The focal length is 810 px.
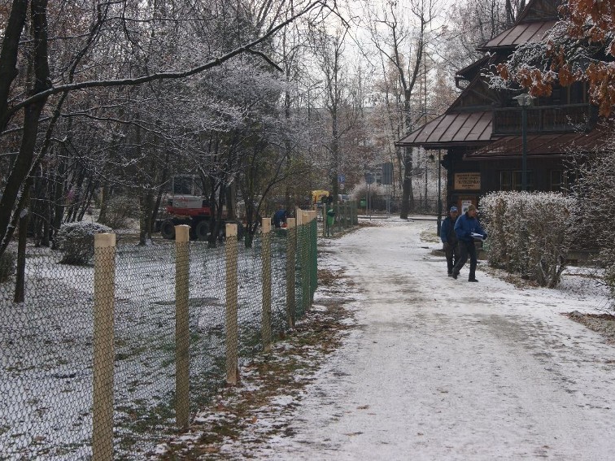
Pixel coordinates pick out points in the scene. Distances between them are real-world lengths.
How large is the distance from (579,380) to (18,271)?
570cm

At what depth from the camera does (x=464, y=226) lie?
720 inches

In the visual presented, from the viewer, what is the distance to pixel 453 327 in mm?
11681

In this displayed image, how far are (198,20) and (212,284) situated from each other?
384 cm

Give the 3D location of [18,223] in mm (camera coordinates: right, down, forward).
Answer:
(-4754, -120, 13314)

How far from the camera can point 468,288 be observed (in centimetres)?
1681

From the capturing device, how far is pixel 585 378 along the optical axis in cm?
838

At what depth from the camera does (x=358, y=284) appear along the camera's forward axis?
18.0 m

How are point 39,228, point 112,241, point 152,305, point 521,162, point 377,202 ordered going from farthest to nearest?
point 377,202
point 521,162
point 39,228
point 152,305
point 112,241

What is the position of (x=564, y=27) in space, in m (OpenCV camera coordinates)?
(4.21, -3.33, 13.33)

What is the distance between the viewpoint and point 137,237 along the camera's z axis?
1212 inches

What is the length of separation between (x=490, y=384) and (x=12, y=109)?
19.8 feet

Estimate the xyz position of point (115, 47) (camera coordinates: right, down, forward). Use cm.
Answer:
(-306, -292, 1294)

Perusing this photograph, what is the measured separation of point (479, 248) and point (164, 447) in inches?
905

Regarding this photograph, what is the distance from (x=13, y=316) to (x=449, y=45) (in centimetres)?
5240

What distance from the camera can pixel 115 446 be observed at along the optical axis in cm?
579

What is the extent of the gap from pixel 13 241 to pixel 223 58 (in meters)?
16.3

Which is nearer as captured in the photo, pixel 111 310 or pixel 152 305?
pixel 111 310

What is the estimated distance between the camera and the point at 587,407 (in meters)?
7.17

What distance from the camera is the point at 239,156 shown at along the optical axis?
94.4 feet

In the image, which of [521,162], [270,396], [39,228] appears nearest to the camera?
[270,396]

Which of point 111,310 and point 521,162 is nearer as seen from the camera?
point 111,310

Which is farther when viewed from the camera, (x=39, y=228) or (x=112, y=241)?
(x=39, y=228)
